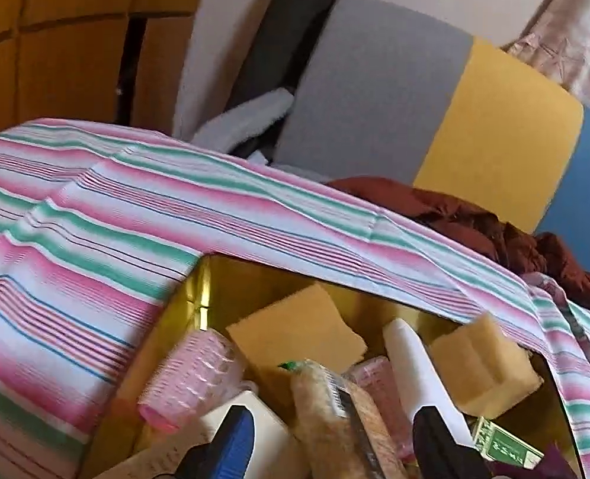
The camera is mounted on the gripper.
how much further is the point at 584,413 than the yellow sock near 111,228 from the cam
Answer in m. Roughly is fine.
not found
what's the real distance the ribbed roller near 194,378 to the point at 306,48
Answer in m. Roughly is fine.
0.99
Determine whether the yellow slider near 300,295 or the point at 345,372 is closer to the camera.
not found
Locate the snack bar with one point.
358,453
